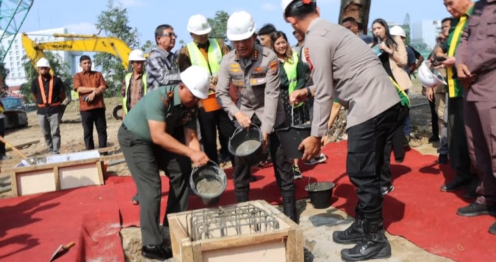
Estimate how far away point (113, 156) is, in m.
6.01
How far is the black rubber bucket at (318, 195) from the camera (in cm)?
449.6
